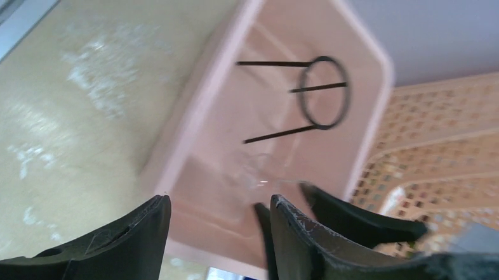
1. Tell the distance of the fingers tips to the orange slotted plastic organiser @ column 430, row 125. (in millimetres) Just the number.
369
